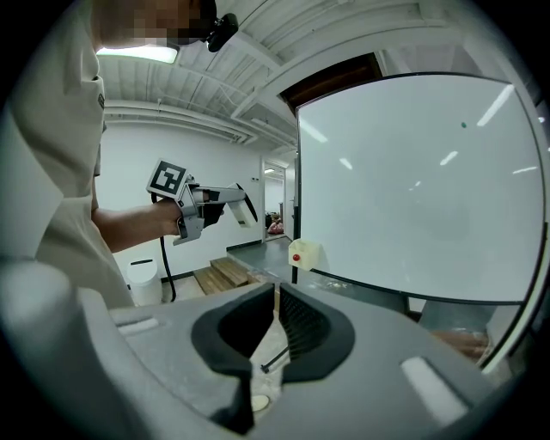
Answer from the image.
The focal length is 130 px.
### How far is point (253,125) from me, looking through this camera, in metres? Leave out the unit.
2.007

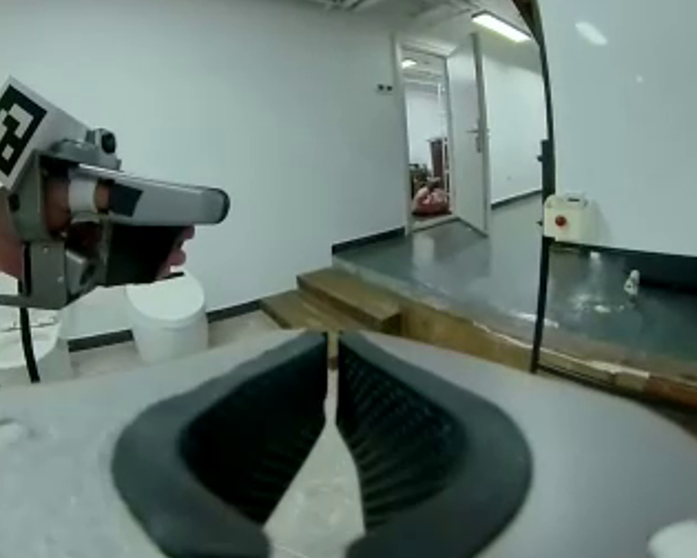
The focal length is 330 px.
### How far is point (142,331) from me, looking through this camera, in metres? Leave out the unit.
1.577

